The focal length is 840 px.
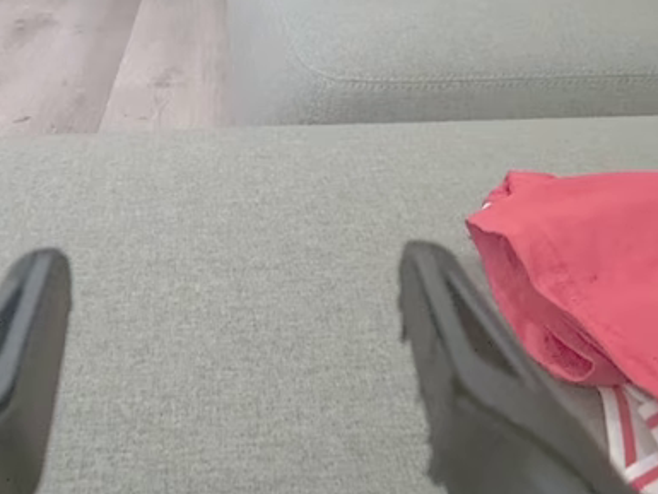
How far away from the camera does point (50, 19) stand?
81.88 inches

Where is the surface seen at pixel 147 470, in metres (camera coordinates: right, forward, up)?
(-0.058, 0.267, -0.072)

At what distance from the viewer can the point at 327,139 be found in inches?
20.04

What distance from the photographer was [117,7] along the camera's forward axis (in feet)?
7.186

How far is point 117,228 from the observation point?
39.3cm

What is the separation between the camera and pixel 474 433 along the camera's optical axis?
83 millimetres

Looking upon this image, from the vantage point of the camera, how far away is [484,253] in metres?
0.355

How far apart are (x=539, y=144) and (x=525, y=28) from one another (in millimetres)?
341

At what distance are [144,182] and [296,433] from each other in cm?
20.6

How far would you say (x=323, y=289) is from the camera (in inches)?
13.82

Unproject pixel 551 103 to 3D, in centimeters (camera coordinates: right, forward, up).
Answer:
(19.2, 75.2, 12.7)

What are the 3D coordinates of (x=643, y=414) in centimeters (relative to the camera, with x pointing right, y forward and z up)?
(10.1, 28.6, -5.4)

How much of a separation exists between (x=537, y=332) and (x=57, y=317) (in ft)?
0.803

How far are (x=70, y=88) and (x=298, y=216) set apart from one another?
1375mm

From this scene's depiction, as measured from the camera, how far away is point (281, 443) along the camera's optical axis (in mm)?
279

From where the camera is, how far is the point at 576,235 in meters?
0.333

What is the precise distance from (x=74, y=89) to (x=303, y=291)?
4.631 feet
